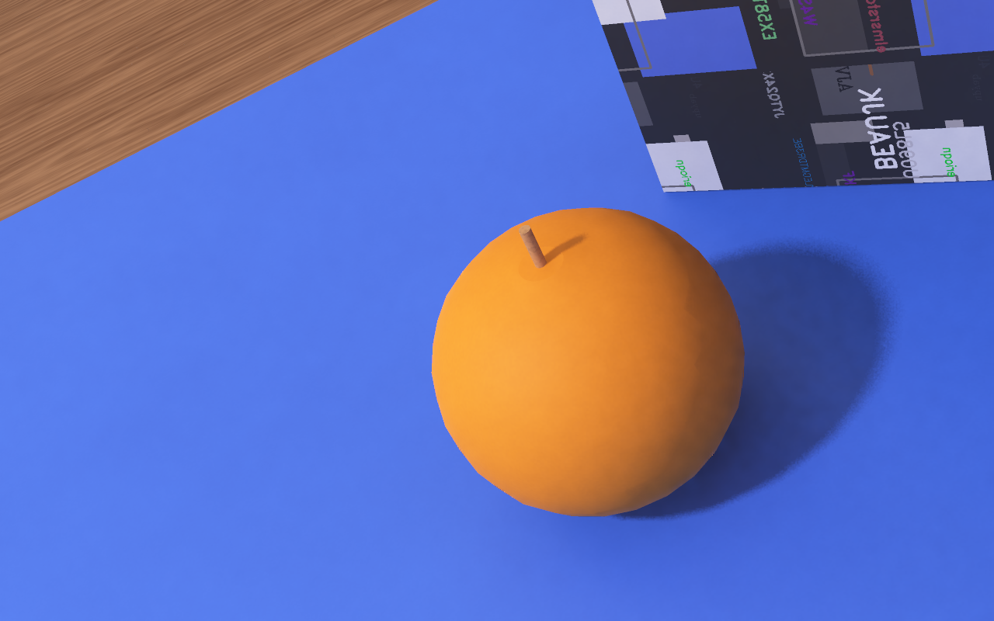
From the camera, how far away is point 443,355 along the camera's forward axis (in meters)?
0.304

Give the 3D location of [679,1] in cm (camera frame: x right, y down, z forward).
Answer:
(4.3, -7.3, 34.1)

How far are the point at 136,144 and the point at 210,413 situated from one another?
150.7 centimetres

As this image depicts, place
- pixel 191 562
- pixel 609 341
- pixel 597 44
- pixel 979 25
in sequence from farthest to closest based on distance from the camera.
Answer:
pixel 597 44
pixel 191 562
pixel 979 25
pixel 609 341

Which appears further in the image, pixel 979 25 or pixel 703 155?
pixel 703 155

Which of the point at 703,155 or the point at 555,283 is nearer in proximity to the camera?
the point at 555,283

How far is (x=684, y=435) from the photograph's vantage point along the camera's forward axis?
0.292m

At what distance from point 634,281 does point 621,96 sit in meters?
0.151

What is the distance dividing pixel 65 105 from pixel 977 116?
1794 mm

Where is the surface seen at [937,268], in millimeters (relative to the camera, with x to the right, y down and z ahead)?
(105, -10, 341)

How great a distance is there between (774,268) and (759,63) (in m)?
0.051

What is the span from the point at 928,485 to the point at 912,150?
93 millimetres

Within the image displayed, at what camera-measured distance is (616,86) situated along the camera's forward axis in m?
0.433

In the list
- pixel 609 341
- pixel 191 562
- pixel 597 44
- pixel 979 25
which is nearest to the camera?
pixel 609 341

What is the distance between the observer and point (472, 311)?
0.980ft

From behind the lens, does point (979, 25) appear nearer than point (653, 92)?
Yes

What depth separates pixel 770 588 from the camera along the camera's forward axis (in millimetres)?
299

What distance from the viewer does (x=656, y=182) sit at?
398mm

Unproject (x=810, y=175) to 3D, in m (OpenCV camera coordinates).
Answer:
(0.081, -0.035, 0.371)

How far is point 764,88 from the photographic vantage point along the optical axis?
1.159ft

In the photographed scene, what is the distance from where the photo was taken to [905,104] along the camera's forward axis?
34.3cm

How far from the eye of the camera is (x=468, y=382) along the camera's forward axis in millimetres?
296
